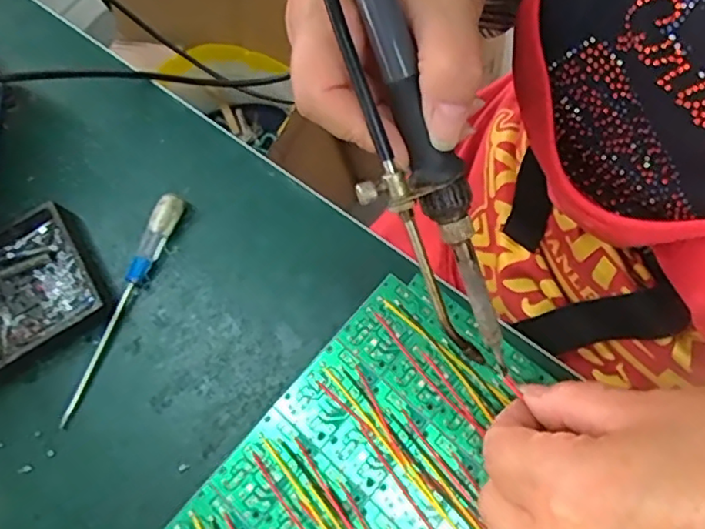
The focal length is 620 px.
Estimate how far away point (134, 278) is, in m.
0.325
